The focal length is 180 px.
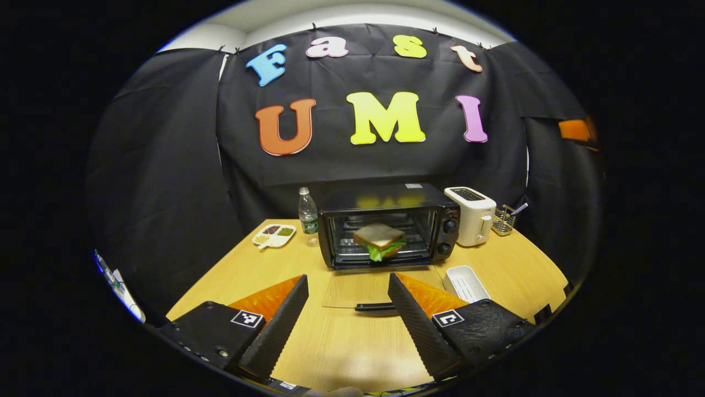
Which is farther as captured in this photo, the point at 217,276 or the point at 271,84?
the point at 271,84

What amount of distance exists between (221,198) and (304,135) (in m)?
0.55

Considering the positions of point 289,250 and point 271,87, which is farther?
point 271,87

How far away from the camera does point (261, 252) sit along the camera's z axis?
0.53 m

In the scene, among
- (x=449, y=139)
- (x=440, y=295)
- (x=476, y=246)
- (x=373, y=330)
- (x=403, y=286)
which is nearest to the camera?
(x=440, y=295)

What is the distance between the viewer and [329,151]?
0.74m

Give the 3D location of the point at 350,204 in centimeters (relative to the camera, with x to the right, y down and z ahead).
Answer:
(-0.2, 0.6, 41.2)

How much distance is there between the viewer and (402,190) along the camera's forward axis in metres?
0.49

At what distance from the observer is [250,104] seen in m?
0.65

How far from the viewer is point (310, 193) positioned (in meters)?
0.79

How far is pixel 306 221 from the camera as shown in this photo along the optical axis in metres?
0.54

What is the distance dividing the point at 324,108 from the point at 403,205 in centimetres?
62.5

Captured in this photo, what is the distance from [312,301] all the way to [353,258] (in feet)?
0.54

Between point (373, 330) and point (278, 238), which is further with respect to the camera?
point (278, 238)

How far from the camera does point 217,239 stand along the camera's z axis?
2.299ft

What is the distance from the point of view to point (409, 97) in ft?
2.16

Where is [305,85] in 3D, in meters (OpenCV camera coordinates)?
(-0.214, -0.633, 0.643)

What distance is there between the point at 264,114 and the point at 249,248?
2.245 ft

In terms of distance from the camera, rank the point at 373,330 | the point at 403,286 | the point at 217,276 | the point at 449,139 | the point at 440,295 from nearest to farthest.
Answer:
the point at 440,295 → the point at 403,286 → the point at 373,330 → the point at 217,276 → the point at 449,139

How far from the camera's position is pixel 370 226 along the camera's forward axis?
0.49 m

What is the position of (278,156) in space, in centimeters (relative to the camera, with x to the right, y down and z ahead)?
(-33.8, -24.0, 74.9)

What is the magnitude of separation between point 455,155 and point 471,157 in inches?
3.92

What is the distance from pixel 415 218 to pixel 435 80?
2.582 feet
